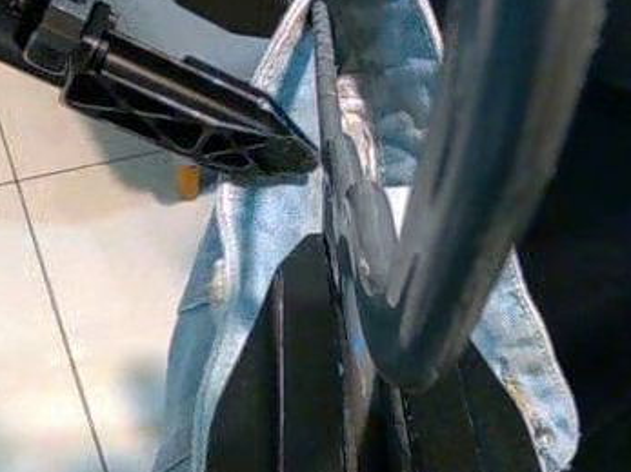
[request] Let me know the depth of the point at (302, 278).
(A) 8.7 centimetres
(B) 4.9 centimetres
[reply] (A) 8.7 centimetres
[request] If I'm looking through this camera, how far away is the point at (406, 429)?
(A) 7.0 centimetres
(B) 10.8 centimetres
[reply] (A) 7.0 centimetres
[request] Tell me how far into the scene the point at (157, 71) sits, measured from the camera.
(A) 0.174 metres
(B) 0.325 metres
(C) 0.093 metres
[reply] (A) 0.174 metres
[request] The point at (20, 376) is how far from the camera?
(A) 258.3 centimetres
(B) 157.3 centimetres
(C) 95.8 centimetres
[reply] (C) 95.8 centimetres
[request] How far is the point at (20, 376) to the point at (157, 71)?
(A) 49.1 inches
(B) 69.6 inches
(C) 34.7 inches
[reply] (C) 34.7 inches
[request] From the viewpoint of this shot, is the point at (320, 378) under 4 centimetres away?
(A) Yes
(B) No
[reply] (B) No
